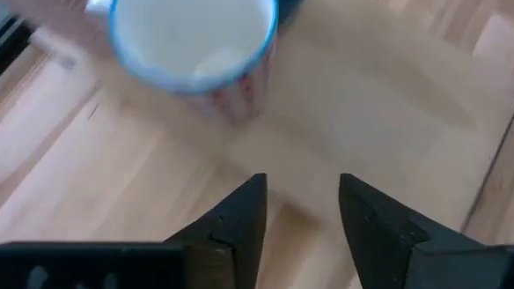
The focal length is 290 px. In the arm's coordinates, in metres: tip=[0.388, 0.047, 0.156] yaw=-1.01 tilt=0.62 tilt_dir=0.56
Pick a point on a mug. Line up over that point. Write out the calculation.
Mug: pixel (194, 23)
Where the gripper would land: (293, 203)
Offset right in the picture ≈ -0.054 m
Offset up in the picture ≈ 0.082 m
Picture right, in the arm's axes = (cos(yaw), sin(yaw)) = (cos(-1.01), sin(-1.01)) = (0.532, -0.847)
Picture up, in the arm's axes = (-sin(yaw), cos(yaw)) = (0.847, 0.532)
Move = offset right · picture right + offset up · picture up = -0.054 · (0.532, -0.847) + 0.082 · (0.847, 0.532) = (0.041, 0.089) m
New position = tip + move = (0.388, 0.047) + (0.041, 0.089) = (0.429, 0.136) m
Length of the move = √(0.041² + 0.089²) = 0.098 m
Lined up before moving (within 0.02 m)? 0.098 ≥ 0.02, so no
